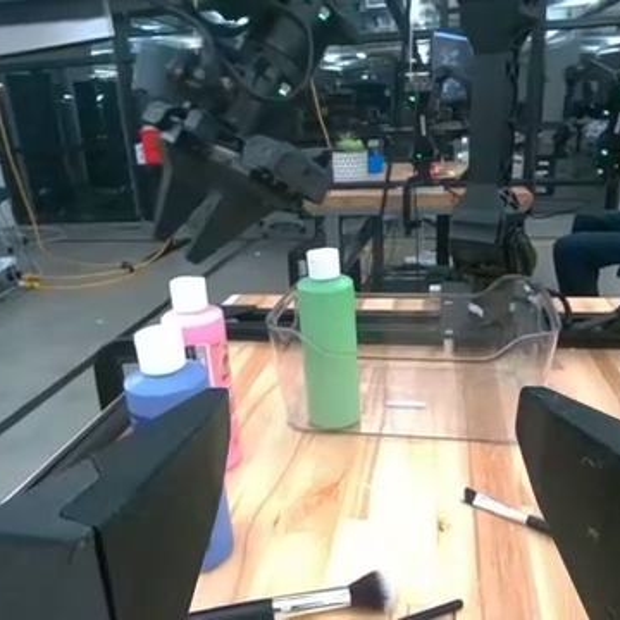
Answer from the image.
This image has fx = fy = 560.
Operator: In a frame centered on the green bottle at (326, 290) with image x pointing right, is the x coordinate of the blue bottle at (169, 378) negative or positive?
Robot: negative
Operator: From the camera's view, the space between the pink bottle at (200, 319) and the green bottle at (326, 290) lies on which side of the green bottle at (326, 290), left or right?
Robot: left
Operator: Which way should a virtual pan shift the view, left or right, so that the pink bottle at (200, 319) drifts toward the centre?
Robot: left
